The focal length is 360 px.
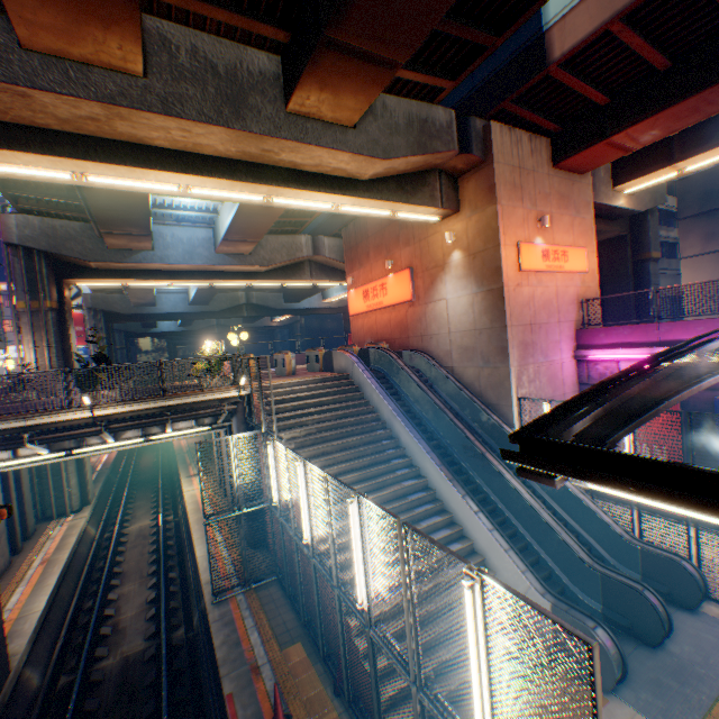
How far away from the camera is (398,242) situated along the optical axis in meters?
18.5

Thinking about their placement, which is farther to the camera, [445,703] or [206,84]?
[206,84]

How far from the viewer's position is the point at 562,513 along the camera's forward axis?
11570 millimetres

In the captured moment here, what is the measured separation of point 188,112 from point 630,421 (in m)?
10.6

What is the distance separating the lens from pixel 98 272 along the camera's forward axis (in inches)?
798

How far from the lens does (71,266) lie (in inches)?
776

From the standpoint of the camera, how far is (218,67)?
351 inches

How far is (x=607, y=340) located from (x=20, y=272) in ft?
89.7

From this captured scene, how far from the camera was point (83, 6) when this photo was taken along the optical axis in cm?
648

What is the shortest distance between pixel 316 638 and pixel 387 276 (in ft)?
51.4

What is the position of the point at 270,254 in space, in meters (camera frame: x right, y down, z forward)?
(-5.86, -6.89, 23.59)

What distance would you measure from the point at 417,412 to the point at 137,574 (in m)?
13.4

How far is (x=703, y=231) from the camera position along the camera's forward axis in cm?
2684

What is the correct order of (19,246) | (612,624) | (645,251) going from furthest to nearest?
(645,251) > (19,246) > (612,624)

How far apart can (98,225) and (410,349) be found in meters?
16.6

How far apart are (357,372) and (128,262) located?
48.9 ft

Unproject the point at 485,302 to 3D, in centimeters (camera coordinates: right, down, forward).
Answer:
(495, -222, 1407)

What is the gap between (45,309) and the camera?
60.0ft

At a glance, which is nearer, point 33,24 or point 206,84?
point 33,24

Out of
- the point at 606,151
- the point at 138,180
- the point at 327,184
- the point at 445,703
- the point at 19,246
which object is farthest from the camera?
the point at 19,246

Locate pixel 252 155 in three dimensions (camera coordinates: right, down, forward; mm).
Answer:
(-3073, -5840, 10297)

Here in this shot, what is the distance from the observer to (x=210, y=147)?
9.73 meters

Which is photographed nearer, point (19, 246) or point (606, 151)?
point (606, 151)
